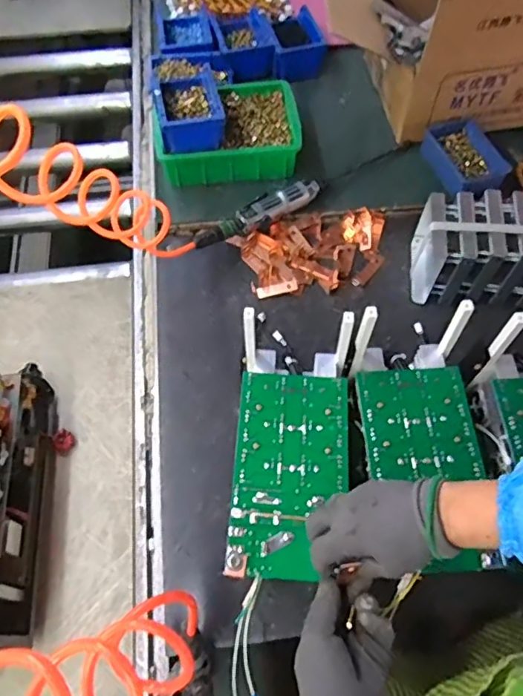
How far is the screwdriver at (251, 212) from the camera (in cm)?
88.1
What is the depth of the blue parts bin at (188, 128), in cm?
89.1
